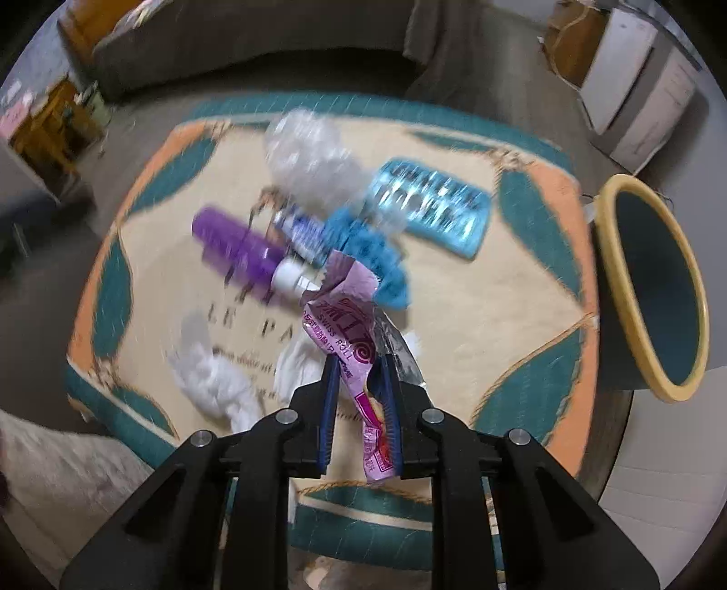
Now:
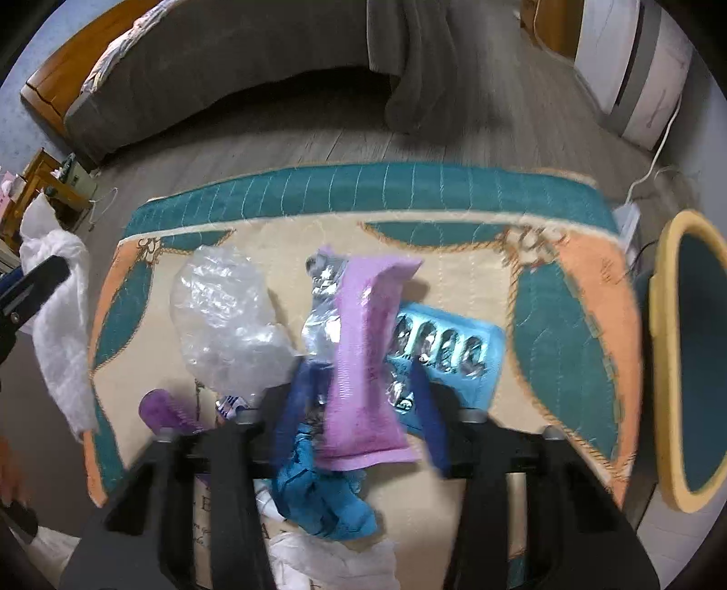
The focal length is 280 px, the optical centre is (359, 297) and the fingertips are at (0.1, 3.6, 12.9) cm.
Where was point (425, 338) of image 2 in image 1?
[442, 187]
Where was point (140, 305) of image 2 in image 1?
[197, 166]
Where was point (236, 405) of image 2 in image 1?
[296, 215]
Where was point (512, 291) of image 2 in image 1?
[496, 179]
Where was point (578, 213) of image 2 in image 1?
[543, 154]
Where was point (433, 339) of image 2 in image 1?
[447, 188]
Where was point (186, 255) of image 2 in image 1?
[259, 131]
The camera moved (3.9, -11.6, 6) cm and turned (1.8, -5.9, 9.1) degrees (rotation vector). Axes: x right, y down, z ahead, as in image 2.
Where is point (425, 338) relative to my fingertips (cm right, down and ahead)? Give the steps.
Same point in image 1: (442, 187)
Lens distortion: too large to triangulate
Depth ~ 14.2 cm
Right of the camera ~ 3.5 cm
Down from the camera ~ 2.2 cm
From the fingertips = (right, down, depth) - fingertips = (3.5, 2.2, 14.2) - (0.1, 3.6, 12.9) = (3.4, -1.4, 1.3) cm
Would closing now pinch that exact spot? no
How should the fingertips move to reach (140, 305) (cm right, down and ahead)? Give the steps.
Same point in image 1: (197, 166)
Lens distortion: too large to triangulate
Depth ~ 20.5 cm
Right of the camera ~ -20.7 cm
Down from the camera ~ 0.8 cm
From the fingertips = (right, down, depth) - fingertips = (-20.7, 0.8, 20.5) - (0.1, 3.6, 12.9) = (-20.8, -2.8, 7.6) cm
Would closing now pinch that exact spot? no
